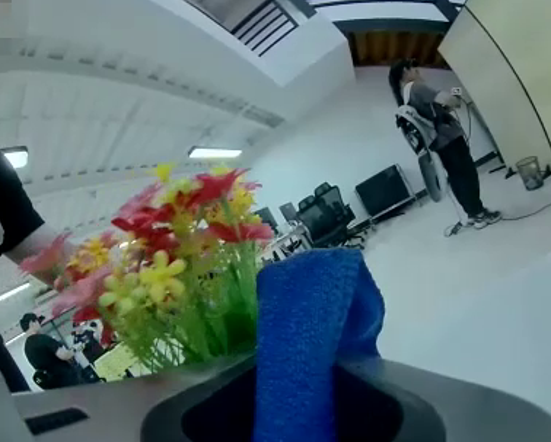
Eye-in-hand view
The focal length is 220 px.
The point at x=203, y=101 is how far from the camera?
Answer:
around 2.7 m
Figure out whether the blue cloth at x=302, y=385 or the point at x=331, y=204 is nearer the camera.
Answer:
the blue cloth at x=302, y=385
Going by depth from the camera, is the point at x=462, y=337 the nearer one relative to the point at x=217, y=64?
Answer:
yes
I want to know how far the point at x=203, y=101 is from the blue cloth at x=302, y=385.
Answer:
around 3.2 m
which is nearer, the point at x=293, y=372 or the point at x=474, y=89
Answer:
the point at x=293, y=372
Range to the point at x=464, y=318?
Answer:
around 0.8 m
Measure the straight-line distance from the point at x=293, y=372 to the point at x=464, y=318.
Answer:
around 1.3 m
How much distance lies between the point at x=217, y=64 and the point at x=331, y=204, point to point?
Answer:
around 2.4 m
